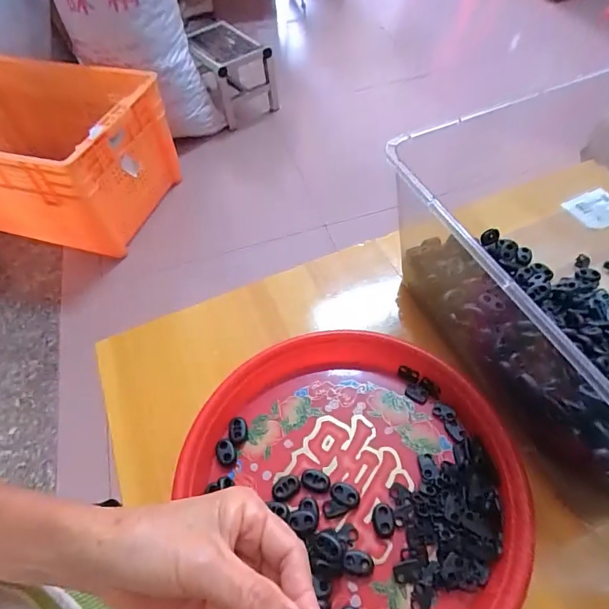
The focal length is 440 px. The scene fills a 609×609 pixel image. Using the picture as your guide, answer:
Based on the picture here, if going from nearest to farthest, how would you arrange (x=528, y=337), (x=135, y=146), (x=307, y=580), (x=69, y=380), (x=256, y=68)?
(x=307, y=580) → (x=528, y=337) → (x=69, y=380) → (x=135, y=146) → (x=256, y=68)

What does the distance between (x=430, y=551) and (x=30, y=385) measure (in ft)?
3.146

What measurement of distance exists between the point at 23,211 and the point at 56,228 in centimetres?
9.9

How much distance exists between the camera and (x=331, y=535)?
300 millimetres

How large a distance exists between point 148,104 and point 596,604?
4.222ft

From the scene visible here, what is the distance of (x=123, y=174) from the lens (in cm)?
114.1

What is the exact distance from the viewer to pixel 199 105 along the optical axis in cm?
146.1

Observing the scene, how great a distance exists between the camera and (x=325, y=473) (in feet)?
1.076

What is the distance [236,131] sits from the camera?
5.531 feet

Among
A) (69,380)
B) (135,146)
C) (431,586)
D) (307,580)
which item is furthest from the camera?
(135,146)

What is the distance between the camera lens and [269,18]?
227.6 centimetres

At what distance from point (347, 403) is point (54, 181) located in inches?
36.16

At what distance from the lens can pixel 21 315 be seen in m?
1.090

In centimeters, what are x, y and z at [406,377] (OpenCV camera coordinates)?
(8.7, 6.2, 37.1)

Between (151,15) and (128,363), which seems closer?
(128,363)

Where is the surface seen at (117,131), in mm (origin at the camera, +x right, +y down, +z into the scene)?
(-461, -426, 1077)

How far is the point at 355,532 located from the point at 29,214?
1439 millimetres

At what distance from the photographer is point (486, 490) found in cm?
30.2

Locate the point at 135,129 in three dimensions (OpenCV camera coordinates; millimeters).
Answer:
(-441, -456, 1138)

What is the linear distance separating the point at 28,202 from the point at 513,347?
1.441 m

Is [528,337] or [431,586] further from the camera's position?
[528,337]

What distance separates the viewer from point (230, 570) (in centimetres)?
22.1

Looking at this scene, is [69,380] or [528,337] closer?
[528,337]
